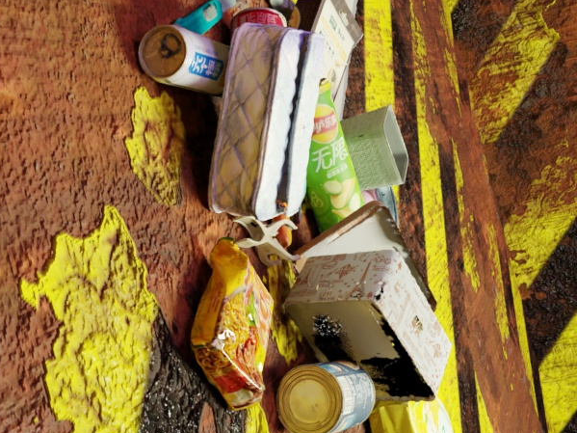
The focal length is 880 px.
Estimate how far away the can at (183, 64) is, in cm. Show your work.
Edges: (138, 46), (226, 66)
Real span ≈ 8.6 cm
Span in the image = √((226 − 138)² + (66 − 46)²) = 90 px
Distance from the camera = focal length × real span ÷ span in the image = 880 × 8.6 ÷ 90 = 84.1 cm
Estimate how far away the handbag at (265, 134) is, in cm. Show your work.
Edges: (281, 25), (251, 216)
Real span ≈ 19.3 cm
Span in the image = √((281 − 251)² + (216 − 25)²) = 193 px
Distance from the camera = focal length × real span ÷ span in the image = 880 × 19.3 ÷ 193 = 88.0 cm
